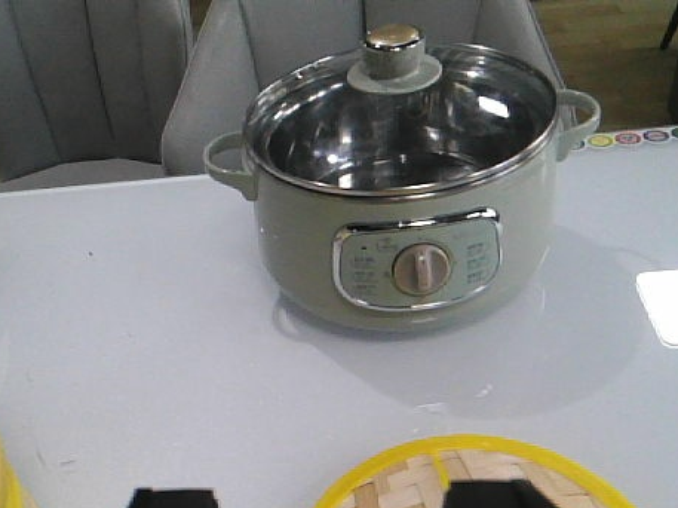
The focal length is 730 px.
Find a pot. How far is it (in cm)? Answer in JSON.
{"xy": [367, 201], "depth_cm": 48.6}
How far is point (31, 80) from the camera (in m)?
1.41
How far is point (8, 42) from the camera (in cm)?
135.6
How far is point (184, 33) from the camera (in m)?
1.22
